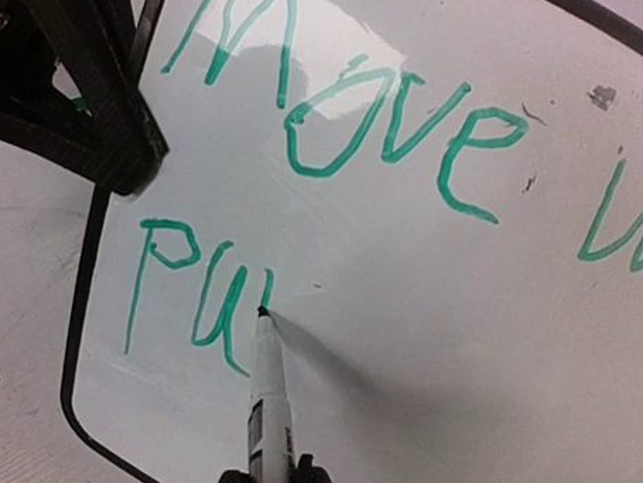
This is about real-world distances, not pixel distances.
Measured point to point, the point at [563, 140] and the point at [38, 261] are 10 inches apart.
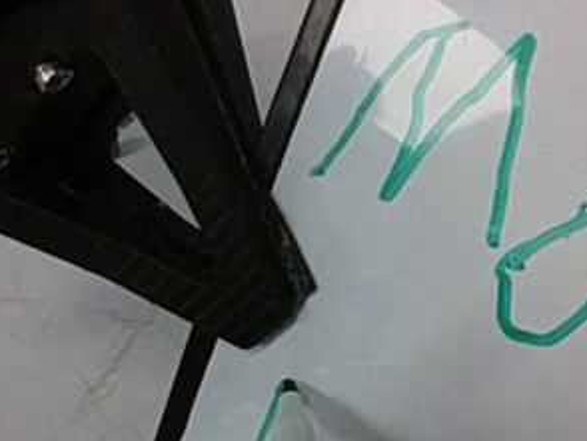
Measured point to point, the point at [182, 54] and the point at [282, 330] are 2 inches apart.
